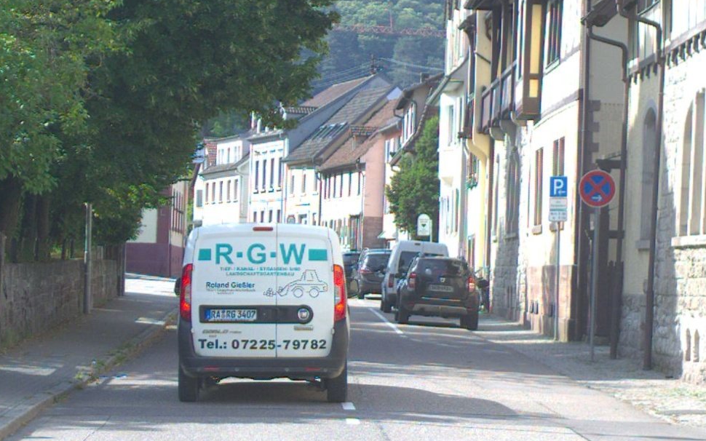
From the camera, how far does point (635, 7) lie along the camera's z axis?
130 ft

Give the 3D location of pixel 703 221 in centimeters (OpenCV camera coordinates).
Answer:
(492, 2, 3516)

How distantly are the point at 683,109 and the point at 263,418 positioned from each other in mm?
16125

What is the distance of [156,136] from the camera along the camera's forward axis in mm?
41535

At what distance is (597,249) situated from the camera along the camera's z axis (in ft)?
161

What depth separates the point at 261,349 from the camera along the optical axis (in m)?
24.8

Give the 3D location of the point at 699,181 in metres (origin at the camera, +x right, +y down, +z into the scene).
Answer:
(4.93, -0.55, 35.67)

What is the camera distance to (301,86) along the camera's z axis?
1571 inches

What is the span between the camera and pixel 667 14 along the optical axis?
3962cm

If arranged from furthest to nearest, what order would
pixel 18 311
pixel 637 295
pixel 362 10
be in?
pixel 637 295 → pixel 362 10 → pixel 18 311

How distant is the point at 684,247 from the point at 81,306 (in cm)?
1237

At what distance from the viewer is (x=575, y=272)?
51.7 metres

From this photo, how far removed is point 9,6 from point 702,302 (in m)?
13.0

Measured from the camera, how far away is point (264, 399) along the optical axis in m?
25.9

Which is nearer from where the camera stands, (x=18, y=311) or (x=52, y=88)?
(x=52, y=88)

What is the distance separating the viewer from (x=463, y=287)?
5614 cm

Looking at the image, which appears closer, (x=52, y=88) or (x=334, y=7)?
(x=52, y=88)

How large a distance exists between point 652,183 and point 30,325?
439 inches

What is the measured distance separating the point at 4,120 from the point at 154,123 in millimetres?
14304

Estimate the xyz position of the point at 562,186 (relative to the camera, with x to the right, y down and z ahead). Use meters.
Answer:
(4.67, -0.76, 55.77)

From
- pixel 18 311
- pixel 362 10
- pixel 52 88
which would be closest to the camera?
pixel 52 88

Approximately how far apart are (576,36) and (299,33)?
49.9 ft

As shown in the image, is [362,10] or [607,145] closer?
[362,10]
